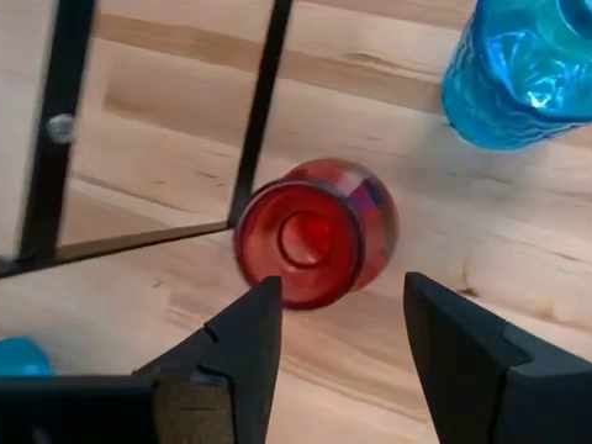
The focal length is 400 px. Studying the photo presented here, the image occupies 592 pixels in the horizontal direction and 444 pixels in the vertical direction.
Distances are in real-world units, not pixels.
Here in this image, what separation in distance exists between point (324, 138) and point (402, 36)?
0.07 metres

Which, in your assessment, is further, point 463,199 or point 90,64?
point 90,64

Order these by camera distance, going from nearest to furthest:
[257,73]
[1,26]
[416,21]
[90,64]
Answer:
1. [1,26]
2. [416,21]
3. [257,73]
4. [90,64]

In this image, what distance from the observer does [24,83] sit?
0.10 meters

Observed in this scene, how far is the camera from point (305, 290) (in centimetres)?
13.1

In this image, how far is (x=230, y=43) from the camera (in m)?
0.23

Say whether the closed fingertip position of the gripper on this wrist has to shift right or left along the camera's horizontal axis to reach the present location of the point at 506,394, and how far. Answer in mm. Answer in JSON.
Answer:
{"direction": "right", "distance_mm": 18}

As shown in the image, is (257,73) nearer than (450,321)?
No

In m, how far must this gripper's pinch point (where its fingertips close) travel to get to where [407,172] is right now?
0.13

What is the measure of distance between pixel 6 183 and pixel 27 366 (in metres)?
0.22

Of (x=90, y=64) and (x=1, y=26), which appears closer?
(x=1, y=26)

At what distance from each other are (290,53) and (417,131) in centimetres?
8.4

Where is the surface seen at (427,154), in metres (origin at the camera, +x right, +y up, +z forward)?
(0.071, 0.036, 0.213)

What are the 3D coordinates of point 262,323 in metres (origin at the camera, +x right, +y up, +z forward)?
(-0.006, -0.019, 0.076)

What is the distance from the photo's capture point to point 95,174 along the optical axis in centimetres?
26.2

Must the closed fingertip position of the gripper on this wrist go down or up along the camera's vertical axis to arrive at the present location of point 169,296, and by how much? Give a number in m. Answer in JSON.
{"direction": "down", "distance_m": 0.029}

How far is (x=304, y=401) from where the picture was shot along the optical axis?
9.40 inches

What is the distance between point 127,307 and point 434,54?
239 millimetres

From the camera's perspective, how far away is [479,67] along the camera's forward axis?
135 mm

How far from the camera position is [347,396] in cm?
23.3

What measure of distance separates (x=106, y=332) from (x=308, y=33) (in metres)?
0.23

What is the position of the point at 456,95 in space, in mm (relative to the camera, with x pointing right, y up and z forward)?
(71, 56, 175)

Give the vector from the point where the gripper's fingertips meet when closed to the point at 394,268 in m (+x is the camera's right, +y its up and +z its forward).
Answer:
(0.041, -0.007, 0.113)

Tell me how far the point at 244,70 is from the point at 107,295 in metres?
0.17

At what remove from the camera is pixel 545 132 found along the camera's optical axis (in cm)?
15.0

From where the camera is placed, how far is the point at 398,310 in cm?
22.3

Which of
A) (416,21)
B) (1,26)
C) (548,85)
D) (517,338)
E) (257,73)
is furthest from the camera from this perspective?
(257,73)
